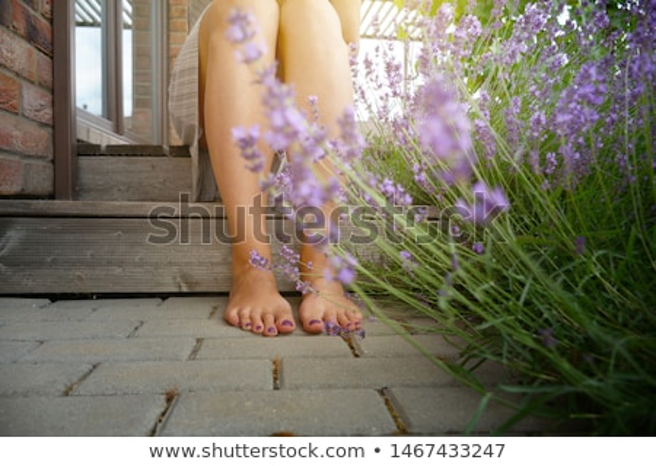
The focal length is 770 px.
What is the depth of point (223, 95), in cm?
100.4
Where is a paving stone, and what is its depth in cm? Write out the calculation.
Pixel: (282, 414)
Edges: (171, 414), (387, 414)
Apparent size = 387 - 171 = 216 px
True size ≈ 19.5 cm
Depth = focal length × true size / apparent size = 770 × 19.5 / 216 = 69.5 cm
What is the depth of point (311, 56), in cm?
101.2
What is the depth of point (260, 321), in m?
0.944
